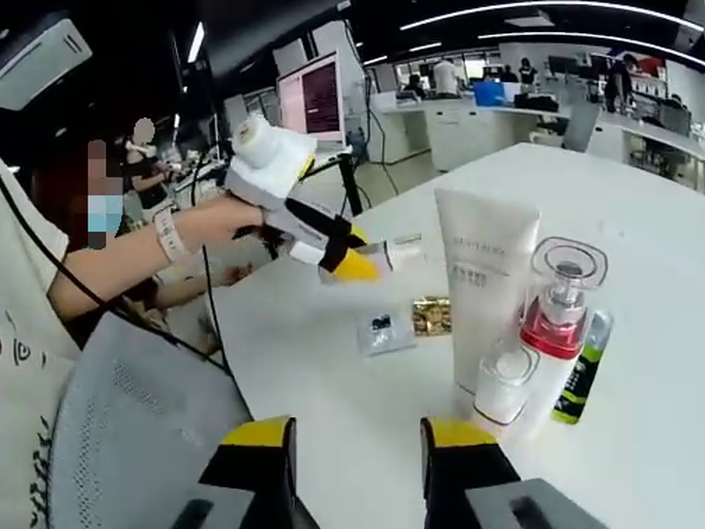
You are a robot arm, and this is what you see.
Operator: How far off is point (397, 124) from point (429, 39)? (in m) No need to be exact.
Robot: About 2.6m.
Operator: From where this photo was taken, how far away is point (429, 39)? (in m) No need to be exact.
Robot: About 4.0m.
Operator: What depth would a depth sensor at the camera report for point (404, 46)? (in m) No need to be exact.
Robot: About 4.1m.
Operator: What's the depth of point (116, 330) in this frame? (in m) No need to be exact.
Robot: About 0.2m.
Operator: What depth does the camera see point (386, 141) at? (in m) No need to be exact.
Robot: About 3.4m.
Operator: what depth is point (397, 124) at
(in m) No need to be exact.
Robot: About 3.3m.
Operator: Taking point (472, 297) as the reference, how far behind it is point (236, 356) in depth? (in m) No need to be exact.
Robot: About 0.2m.
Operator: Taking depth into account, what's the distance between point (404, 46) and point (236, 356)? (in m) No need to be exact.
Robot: About 5.5m.
